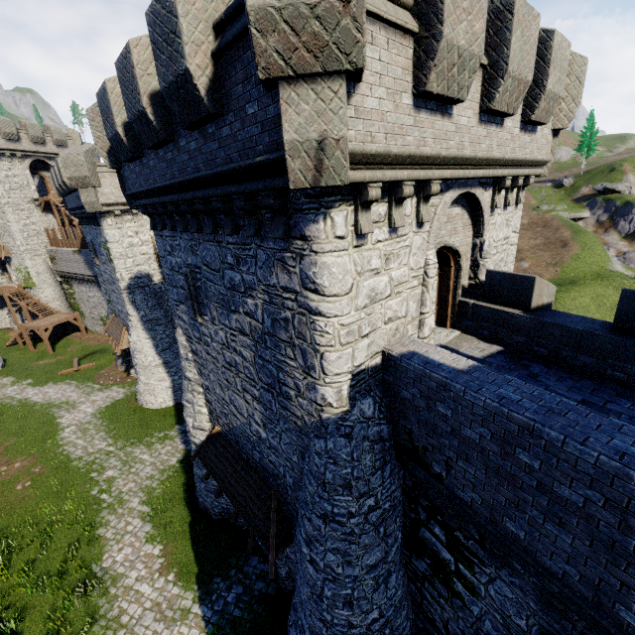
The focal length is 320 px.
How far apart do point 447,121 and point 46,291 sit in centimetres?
4607

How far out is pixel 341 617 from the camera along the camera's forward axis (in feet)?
25.8

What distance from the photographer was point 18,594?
1253cm

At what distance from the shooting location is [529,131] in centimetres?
888

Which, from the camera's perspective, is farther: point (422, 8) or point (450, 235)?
point (450, 235)

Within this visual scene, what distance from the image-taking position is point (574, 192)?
55531 millimetres

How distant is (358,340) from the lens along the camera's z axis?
6.55 m

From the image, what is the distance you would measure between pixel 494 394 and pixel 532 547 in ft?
8.19

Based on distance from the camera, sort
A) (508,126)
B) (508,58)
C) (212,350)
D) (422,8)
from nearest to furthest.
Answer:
1. (422,8)
2. (508,58)
3. (508,126)
4. (212,350)

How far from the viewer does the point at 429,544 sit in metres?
8.31

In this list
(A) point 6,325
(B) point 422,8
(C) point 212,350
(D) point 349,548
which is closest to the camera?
(B) point 422,8

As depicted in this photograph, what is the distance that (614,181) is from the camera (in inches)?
2068

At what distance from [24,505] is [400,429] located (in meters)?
20.6

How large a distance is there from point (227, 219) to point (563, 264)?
40521 millimetres

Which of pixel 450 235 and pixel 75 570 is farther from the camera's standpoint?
pixel 75 570

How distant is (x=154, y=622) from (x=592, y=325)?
1674 centimetres

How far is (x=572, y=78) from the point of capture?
9.50m

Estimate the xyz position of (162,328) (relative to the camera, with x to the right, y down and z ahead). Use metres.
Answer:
(-11.19, 0.82, 22.89)

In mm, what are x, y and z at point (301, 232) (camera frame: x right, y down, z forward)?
(-293, -1519, 5684)

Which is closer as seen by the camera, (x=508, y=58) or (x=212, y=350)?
(x=508, y=58)

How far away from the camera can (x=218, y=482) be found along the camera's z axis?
1190 centimetres

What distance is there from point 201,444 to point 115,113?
38.6 ft

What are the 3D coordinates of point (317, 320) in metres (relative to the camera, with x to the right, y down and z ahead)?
(0.01, 0.07, 6.11)
